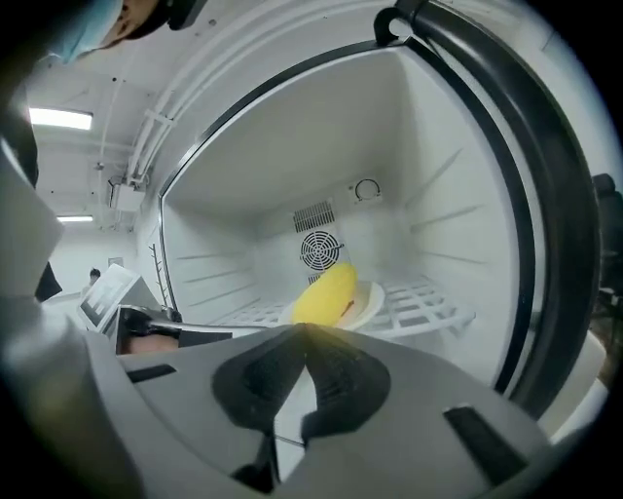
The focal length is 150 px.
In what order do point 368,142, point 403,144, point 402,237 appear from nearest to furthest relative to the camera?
point 403,144, point 368,142, point 402,237

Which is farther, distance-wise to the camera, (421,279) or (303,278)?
(303,278)

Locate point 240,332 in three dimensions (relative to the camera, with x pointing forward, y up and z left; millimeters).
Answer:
(93, -60, 48)

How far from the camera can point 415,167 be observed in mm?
135

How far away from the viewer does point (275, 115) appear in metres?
0.115

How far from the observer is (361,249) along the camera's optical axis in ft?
0.869

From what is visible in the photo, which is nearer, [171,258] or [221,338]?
[221,338]

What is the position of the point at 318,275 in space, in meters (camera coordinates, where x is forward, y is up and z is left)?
(0.296, -0.052, -0.022)

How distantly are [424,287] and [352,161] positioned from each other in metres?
0.222

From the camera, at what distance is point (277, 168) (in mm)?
204

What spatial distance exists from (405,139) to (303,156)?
135mm

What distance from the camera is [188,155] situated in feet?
0.459

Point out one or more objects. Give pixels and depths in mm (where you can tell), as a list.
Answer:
- black door seal [545, 194]
- round fan grille [318, 250]: 291 mm
- white plate [370, 304]
- corn [326, 291]: 154 mm

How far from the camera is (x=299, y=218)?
0.308m

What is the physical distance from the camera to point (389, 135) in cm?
15.2

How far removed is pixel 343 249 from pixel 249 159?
214mm

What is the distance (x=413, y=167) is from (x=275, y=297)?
353mm

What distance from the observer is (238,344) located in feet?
0.211
